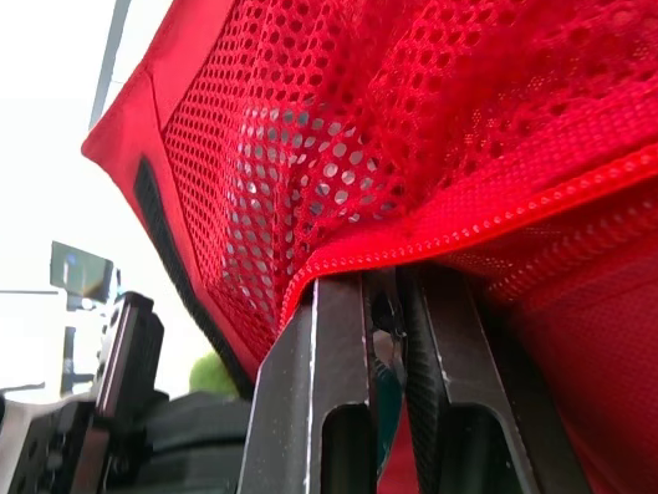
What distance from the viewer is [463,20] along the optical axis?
7.3 cm

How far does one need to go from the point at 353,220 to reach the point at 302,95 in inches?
1.10

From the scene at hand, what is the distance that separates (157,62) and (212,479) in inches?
5.22

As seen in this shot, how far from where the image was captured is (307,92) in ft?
0.316

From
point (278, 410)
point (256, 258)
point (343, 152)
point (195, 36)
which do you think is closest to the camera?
point (278, 410)

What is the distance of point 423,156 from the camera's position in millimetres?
82

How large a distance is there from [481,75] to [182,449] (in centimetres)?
11.8

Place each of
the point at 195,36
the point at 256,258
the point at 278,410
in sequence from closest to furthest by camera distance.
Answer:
the point at 278,410, the point at 256,258, the point at 195,36

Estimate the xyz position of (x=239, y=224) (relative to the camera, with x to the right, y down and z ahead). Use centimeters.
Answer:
(-2.2, -0.6, 11.7)

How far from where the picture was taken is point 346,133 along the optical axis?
0.095 meters

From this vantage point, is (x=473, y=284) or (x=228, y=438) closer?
(x=473, y=284)

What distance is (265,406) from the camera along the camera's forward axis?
62 millimetres

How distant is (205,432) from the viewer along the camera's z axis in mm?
128

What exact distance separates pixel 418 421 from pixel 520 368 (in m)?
0.016

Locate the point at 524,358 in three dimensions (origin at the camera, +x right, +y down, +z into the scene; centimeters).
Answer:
(2.6, 1.5, 6.3)

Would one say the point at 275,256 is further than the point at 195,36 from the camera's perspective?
No

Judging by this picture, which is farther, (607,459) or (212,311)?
(212,311)

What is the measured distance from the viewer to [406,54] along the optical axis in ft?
0.271

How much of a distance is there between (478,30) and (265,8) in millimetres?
57

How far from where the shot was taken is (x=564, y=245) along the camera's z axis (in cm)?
6.3

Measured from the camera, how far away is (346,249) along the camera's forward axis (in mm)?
78

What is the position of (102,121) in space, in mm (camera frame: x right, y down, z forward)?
(-91, -51, 191)

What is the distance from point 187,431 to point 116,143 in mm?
119
